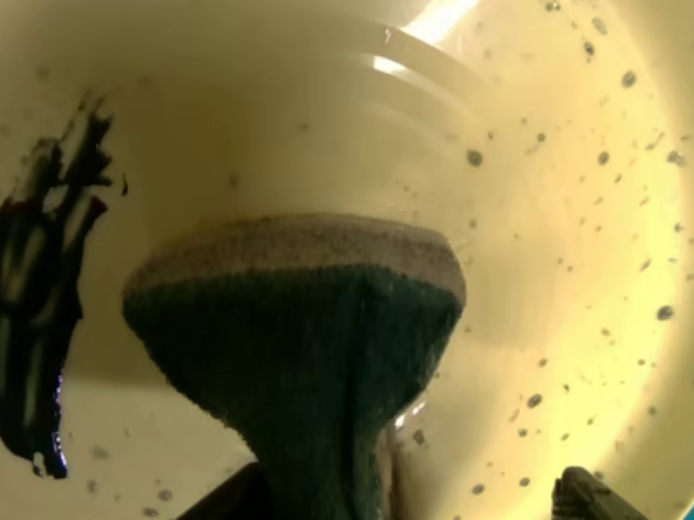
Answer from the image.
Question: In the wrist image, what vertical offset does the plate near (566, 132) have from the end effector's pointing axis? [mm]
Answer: 56 up

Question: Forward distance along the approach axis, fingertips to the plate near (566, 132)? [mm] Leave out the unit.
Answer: 35

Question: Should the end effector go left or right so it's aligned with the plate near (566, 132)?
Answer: right

